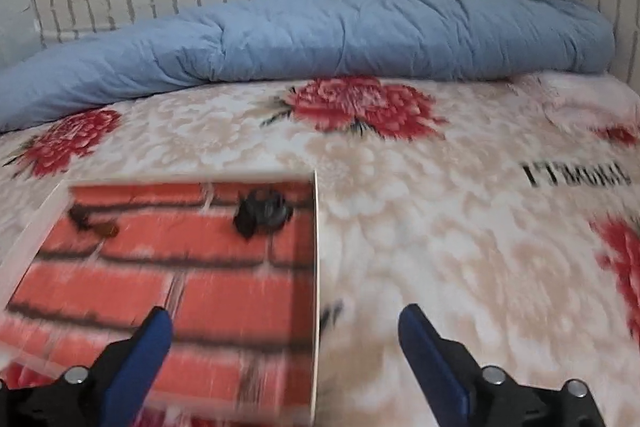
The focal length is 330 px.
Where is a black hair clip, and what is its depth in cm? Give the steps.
Position in the image: (262, 211)
Edge pixels: (233, 219), (288, 204)
Apparent size = sqrt((288 - 233)^2 + (219 - 204)^2) = 57 px
Actual size: about 5.3 cm
Distance = focal length * actual size / apparent size = 330 * 5.3 / 57 = 30.7 cm
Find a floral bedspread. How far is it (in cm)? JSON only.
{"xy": [551, 245], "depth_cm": 26.0}
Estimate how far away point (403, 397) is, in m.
0.188
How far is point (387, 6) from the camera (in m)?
0.597
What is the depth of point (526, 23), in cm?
47.7
